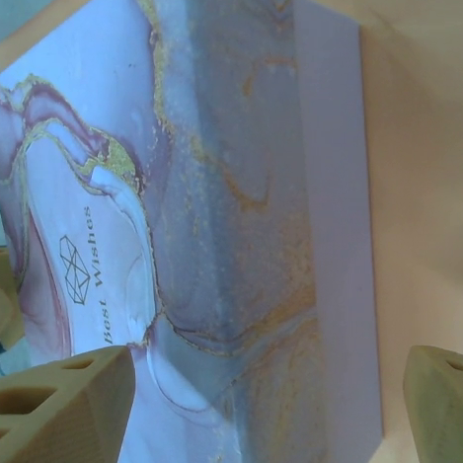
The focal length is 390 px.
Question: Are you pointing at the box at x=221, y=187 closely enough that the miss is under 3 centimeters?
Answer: no

